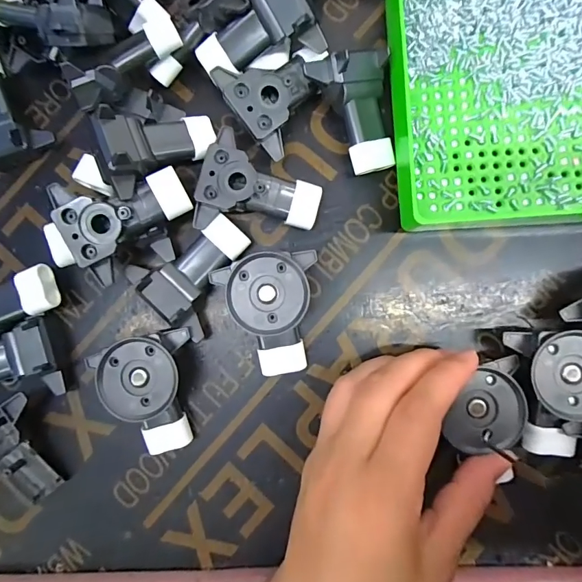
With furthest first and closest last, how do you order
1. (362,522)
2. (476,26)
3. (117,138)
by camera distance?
(476,26) → (117,138) → (362,522)

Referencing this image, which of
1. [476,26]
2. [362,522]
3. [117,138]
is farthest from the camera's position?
[476,26]

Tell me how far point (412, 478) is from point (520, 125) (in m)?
0.190

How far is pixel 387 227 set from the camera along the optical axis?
0.234 meters

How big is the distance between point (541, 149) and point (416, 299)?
104 millimetres

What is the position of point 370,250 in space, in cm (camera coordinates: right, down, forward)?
(4.6, -2.4, 23.4)

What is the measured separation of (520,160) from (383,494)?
7.27 inches

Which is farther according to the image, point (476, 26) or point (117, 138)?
point (476, 26)

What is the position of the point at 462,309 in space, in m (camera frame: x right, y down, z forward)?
(0.097, 0.010, 0.234)

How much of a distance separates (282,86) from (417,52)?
0.079m

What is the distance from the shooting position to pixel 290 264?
0.206 meters

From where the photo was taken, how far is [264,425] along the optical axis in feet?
0.768

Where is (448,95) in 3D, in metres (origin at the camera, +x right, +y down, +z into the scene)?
(0.088, -0.110, 0.223)

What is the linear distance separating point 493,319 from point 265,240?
0.137 m

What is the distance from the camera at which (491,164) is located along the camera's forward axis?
22.2cm

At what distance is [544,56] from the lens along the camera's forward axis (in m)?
0.218

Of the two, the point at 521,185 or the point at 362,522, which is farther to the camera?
the point at 521,185

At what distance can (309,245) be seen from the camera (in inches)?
9.18

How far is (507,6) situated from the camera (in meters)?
0.217

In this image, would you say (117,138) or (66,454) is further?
(66,454)

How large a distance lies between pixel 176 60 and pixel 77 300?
151 millimetres

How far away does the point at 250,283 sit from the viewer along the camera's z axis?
8.19 inches

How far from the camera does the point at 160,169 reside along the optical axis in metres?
0.207
